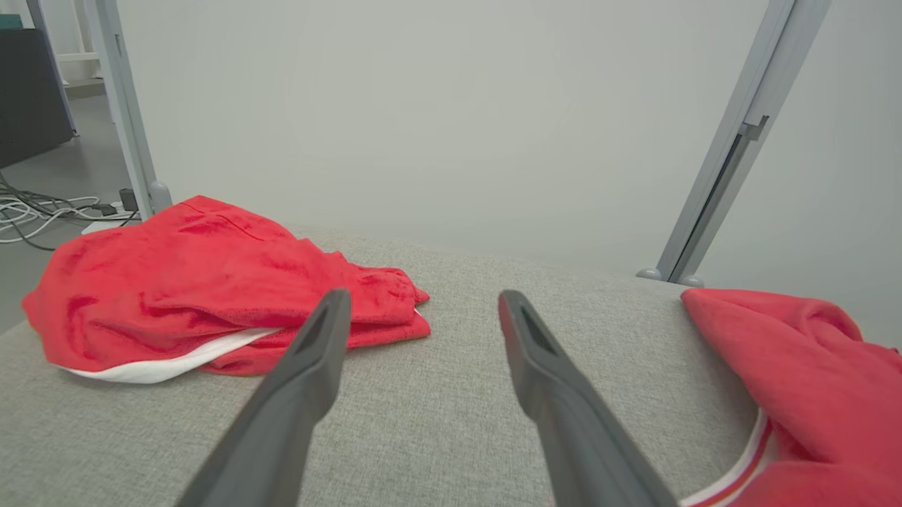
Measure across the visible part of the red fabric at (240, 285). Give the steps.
Real size: about 24.5 cm
Endpoints: (41, 282), (418, 288)
Size in the image = sqrt((418 - 41)^2 + (288 - 282)^2) = 377 px
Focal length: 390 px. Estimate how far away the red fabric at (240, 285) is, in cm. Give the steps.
Distance = focal length * real size / size in the image = 390 * 24.5 / 377 = 25.3 cm
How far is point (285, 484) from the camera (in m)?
0.06
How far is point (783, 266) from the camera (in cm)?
60.6
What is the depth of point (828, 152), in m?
0.52
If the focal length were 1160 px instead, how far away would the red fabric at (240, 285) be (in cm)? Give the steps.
Distance = focal length * real size / size in the image = 1160 * 24.5 / 377 = 75.4 cm
